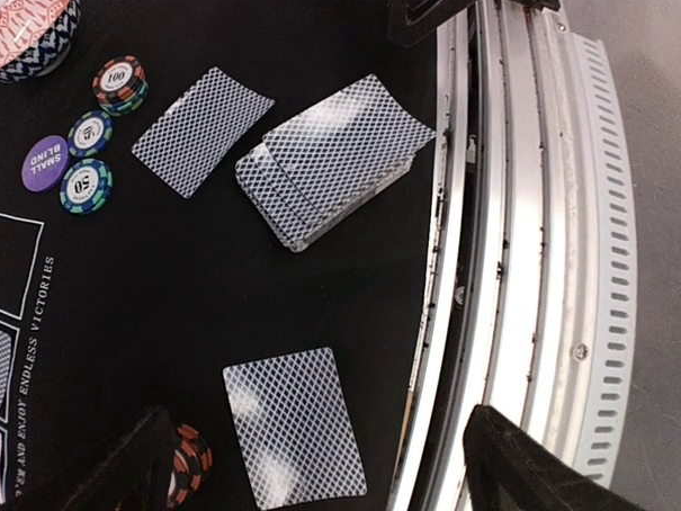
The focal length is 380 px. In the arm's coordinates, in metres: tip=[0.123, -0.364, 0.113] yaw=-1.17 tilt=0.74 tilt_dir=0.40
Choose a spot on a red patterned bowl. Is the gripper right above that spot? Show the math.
Red patterned bowl: pixel (26, 33)
Spot straight below the gripper: (320, 392)
Error right in the picture: about -0.282 m
Error up in the picture: about 0.287 m
Picture right, in the arm's axes = (cos(yaw), sin(yaw)) = (cos(-1.17), sin(-1.17)) = (0.390, -0.921)
Picture up, in the arm's axes = (-sin(yaw), cos(yaw)) = (0.921, 0.390)
Move = error right * picture right + error up * picture up = -0.282 * (0.390, -0.921) + 0.287 * (0.921, 0.390) = (0.154, 0.372) m
Target = tip + move = (0.123, -0.364) + (0.154, 0.372) = (0.277, 0.008) m
Distance to move = sqrt(0.154^2 + 0.372^2) = 0.403 m
Lined up (within 0.02 m)? 0.403 >= 0.02, so no
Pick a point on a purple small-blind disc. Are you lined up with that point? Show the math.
Purple small-blind disc: pixel (46, 161)
Spot straight below the gripper: (320, 392)
Error right in the picture: about -0.205 m
Error up in the picture: about 0.145 m
Picture right, in the arm's axes = (cos(yaw), sin(yaw)) = (cos(-1.17), sin(-1.17)) = (0.390, -0.921)
Picture up, in the arm's axes = (-sin(yaw), cos(yaw)) = (0.921, 0.390)
Move = error right * picture right + error up * picture up = -0.205 * (0.390, -0.921) + 0.145 * (0.921, 0.390) = (0.054, 0.245) m
Target = tip + move = (0.123, -0.364) + (0.054, 0.245) = (0.177, -0.119) m
Distance to move = sqrt(0.054^2 + 0.245^2) = 0.251 m
Lined up (within 0.02 m)? 0.251 >= 0.02, so no
